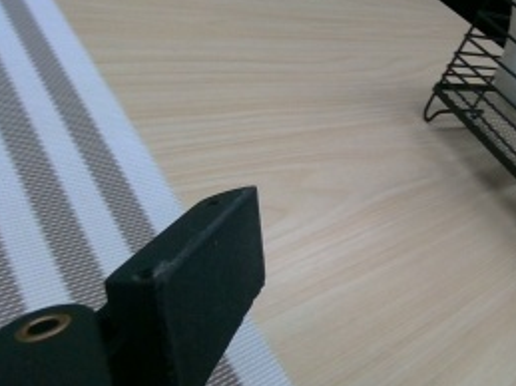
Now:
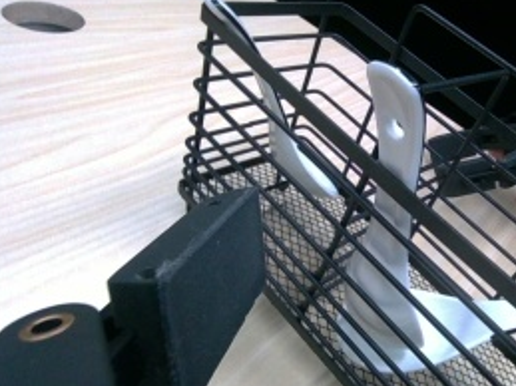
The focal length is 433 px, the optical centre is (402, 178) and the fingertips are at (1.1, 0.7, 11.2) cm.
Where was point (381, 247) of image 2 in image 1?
out of view
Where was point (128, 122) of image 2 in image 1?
[375, 55]
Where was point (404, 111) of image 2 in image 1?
out of view
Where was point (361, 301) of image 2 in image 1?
out of view
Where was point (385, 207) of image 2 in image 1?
out of view
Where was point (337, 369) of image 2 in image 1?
out of view
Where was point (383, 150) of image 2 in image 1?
out of view
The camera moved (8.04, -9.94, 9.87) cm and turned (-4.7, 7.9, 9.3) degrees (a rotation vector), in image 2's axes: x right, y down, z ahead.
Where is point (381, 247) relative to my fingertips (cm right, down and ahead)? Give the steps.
In image 1: out of view, so can't triangulate
Depth ~ 14.7 cm
Right of the camera = (x - centre x) * depth / focal length = (381 - 402) * 14.7 / 433 = -0.7 cm
Down from the camera = (y - centre y) * depth / focal length = (247 - 178) * 14.7 / 433 = 2.3 cm
From the fingertips = (right, down, depth) - fingertips = (-0.7, 2.3, 14.7) - (1.1, 0.7, 11.2) = (-1.8, 1.6, 3.5) cm
Is that point where the fingertips would close? no
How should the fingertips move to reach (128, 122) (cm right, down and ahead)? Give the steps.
In image 1: (375, 55)
Lens distortion: small
Without the rotation = (375, 55) rotated by (4.7, -7.9, -9.3) degrees = (289, 24)
Parallax in x = 289 - 128 = 161 px
Pixels from centre = 289 - 402 = -113 px
Depth = (focal length * move right - pixels from centre * move ahead) / parallax = (433 * 8.04 - (-113) * 9.87) / 161 = (3481.32 - (-1115.31)) / 161 = 4596.63 / 161 = 28.6 cm
Right of the camera ~ -18.3 cm
Down from the camera ~ -3.7 cm
From the fingertips = (right, down, depth) - fingertips = (-18.3, -3.7, 28.6) - (1.1, 0.7, 11.2) = (-19.4, -4.4, 17.4) cm
Is that point where the fingertips would close? no
